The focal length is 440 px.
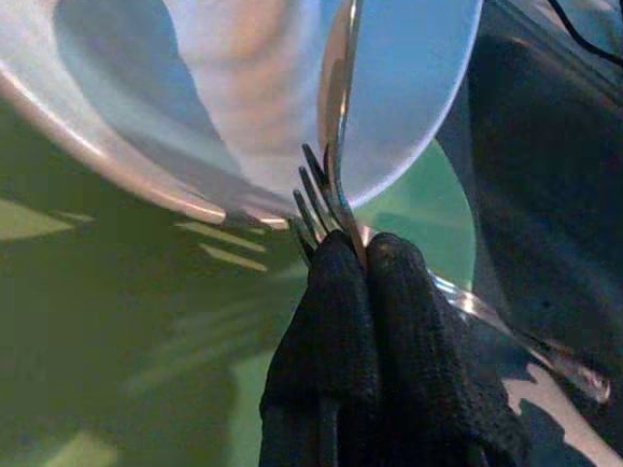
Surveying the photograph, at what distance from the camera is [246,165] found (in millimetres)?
129

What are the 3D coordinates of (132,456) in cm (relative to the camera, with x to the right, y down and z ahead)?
(-4.0, 5.0, 9.9)

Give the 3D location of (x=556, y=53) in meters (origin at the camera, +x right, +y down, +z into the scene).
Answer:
(0.234, -0.172, 0.402)

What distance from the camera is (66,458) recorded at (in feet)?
0.31

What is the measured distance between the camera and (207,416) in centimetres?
10.8

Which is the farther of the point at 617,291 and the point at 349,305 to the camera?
the point at 617,291

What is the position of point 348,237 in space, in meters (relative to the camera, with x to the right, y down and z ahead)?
(0.008, 0.001, 0.093)

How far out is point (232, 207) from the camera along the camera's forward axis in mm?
106

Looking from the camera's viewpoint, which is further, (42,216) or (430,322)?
(42,216)

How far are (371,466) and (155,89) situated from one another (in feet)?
0.36

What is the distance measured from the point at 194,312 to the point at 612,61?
0.52m

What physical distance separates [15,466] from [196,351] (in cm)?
4.1

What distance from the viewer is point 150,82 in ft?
0.41

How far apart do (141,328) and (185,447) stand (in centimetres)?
3.0

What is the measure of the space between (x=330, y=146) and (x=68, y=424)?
0.287ft

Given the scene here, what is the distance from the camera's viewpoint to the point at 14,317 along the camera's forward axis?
10.0 cm

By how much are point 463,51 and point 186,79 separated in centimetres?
9.3

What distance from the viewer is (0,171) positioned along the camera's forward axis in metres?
0.11

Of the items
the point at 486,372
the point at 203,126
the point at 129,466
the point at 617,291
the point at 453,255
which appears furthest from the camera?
the point at 617,291

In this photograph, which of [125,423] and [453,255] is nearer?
[125,423]

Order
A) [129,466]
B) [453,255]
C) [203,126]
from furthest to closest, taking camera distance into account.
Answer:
1. [453,255]
2. [203,126]
3. [129,466]

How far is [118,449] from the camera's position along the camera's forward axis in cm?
9.8

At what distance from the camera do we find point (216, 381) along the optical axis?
0.371 feet
